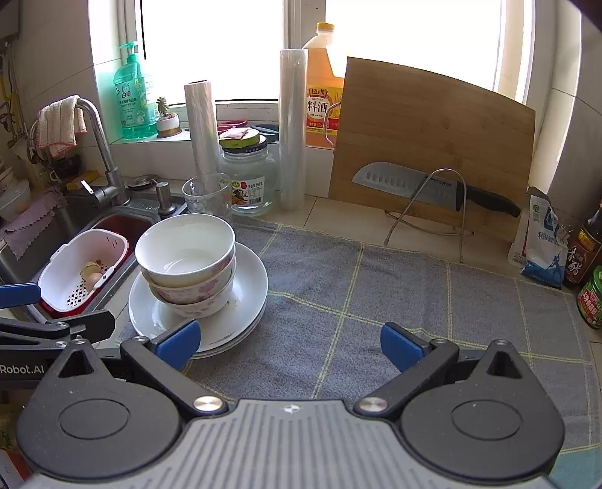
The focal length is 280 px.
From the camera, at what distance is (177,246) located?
32.2 centimetres

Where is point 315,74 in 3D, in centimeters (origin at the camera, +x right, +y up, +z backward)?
(4.3, 32.7, -42.1)

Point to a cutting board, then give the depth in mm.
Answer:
(432, 147), 384 mm

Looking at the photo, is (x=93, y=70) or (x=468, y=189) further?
(x=93, y=70)

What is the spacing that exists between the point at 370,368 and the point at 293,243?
0.237 meters

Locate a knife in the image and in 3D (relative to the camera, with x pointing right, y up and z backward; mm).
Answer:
[432, 188], at (226, 111, -398)

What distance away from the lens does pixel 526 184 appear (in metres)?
0.346

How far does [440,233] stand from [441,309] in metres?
0.186

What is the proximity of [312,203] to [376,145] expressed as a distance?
188 mm

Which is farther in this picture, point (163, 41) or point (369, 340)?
point (163, 41)

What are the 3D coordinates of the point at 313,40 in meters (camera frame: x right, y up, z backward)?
(0.041, 0.395, -0.396)

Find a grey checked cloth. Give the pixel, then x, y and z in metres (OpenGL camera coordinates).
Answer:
[394,301], at (0.144, -0.061, -0.368)

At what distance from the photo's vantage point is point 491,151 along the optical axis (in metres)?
0.353

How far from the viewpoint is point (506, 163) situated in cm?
35.0

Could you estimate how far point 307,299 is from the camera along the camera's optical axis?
37.1cm

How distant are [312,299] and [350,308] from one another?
0.053m

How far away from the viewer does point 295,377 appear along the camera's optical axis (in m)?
0.291

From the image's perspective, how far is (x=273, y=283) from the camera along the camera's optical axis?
1.292 feet

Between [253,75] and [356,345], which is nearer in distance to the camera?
[356,345]

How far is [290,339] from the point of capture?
0.327 meters
